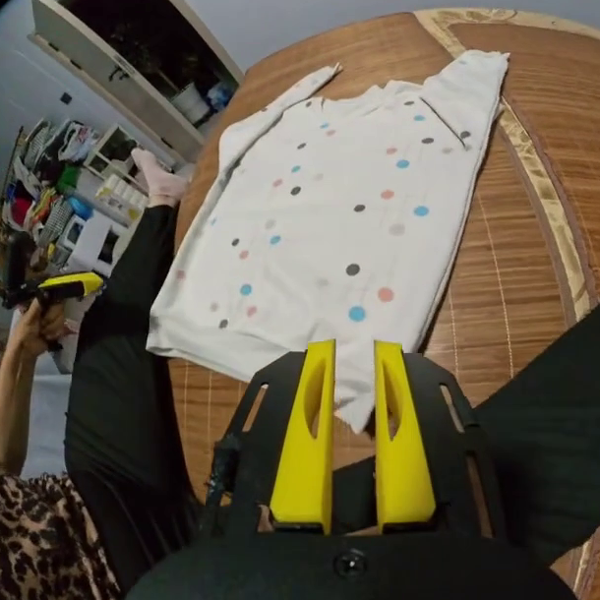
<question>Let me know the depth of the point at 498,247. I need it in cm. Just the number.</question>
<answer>29.8</answer>
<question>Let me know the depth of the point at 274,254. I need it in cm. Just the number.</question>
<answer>48.0</answer>
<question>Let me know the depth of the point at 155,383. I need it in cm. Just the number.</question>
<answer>49.2</answer>
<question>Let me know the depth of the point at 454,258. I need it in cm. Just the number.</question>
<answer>32.4</answer>
